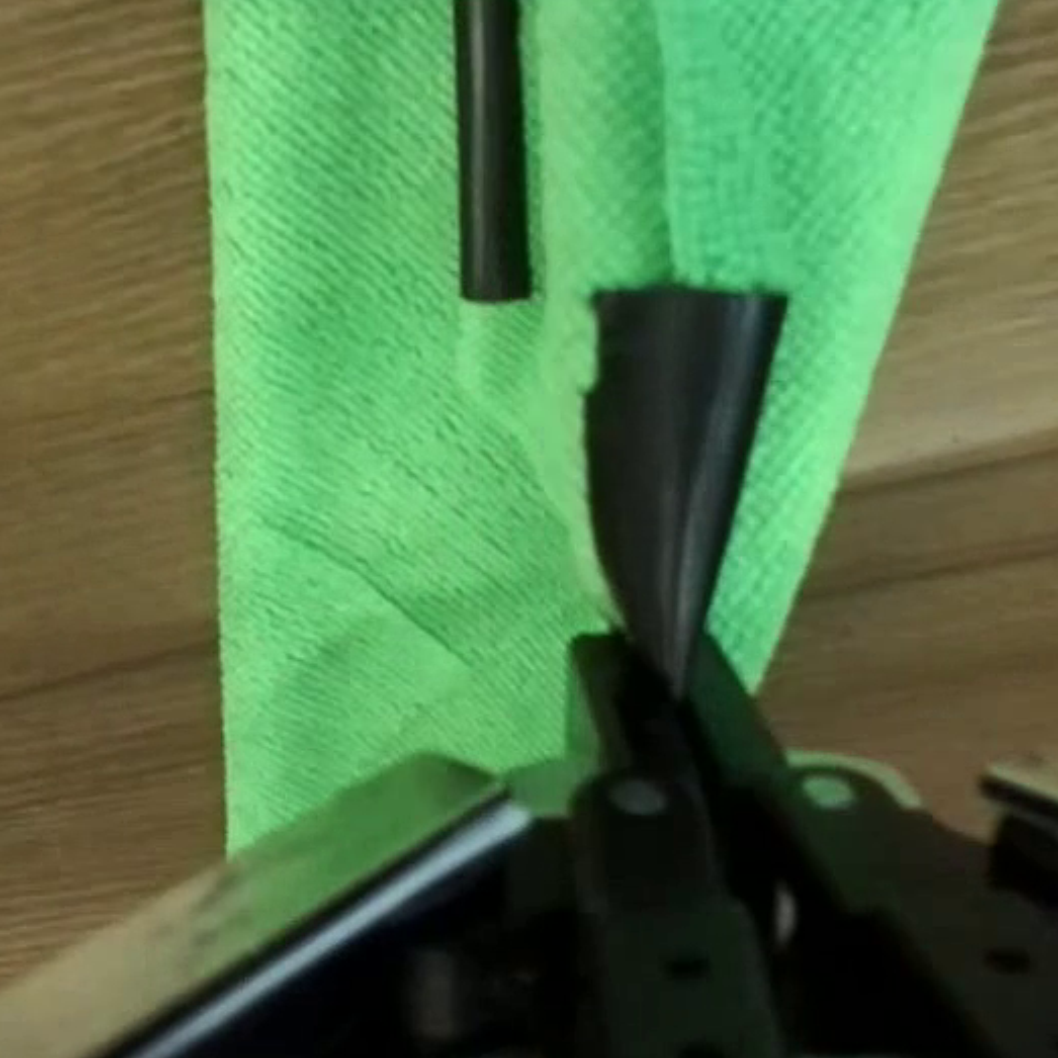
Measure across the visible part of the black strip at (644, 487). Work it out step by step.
Actual size ≈ 3.4 cm
Edges: (617, 606), (692, 288)
Apparent size = √((692 - 617)² + (606 - 288)²) = 327 px
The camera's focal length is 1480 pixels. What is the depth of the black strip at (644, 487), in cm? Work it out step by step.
Distance from the camera = focal length × actual size / apparent size = 1480 × 3.4 / 327 = 15.4 cm
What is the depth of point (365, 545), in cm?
25.9
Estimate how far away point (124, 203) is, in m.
0.25
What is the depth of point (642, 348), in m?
0.15
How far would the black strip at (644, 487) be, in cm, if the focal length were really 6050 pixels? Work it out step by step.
Distance from the camera = focal length × actual size / apparent size = 6050 × 3.4 / 327 = 62.9 cm
